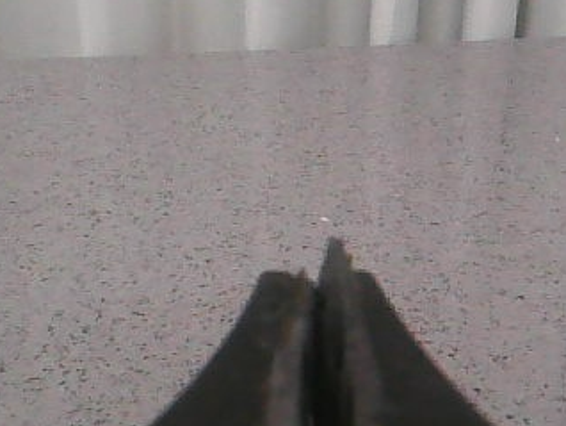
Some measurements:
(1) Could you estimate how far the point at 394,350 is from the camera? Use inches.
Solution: Approximately 3.7 in.
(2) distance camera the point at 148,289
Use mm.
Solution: Approximately 422 mm.
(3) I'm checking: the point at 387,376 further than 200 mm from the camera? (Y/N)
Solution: N.
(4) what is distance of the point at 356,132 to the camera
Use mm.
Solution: Approximately 580 mm.
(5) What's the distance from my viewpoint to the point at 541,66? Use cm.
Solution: Approximately 69.1 cm.
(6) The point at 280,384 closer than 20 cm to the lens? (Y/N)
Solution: Y.
